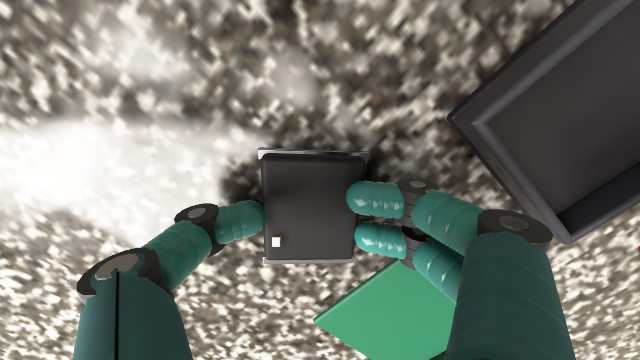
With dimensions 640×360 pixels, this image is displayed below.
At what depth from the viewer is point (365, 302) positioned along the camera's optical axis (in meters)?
0.15

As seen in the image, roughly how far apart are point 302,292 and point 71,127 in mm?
153

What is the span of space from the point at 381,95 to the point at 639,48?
10.5cm

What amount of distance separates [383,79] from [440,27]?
0.03 m

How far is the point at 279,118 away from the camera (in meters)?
0.11

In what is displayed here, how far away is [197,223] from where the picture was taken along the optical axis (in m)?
0.10

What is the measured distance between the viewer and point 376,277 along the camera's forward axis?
5.63 inches

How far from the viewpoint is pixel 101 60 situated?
0.323 feet

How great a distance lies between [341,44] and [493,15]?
0.206ft

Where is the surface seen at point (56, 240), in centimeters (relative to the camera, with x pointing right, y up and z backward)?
(-15.5, -3.5, -13.4)

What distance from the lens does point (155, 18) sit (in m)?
0.09

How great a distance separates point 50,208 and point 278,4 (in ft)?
0.53

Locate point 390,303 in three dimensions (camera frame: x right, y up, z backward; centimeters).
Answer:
(4.7, -8.2, -15.2)

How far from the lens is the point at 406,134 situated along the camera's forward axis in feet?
0.37

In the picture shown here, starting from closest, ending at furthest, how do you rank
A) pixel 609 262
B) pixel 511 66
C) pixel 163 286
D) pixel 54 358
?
pixel 163 286
pixel 511 66
pixel 609 262
pixel 54 358

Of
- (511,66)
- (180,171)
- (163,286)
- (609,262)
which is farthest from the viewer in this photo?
(609,262)

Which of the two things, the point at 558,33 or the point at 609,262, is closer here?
the point at 558,33

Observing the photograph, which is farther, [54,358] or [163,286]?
[54,358]

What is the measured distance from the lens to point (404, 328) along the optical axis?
161 millimetres

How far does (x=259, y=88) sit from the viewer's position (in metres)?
0.10

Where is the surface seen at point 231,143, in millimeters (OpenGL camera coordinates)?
(-44, 18, -113)

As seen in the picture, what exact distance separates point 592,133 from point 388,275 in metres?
0.12
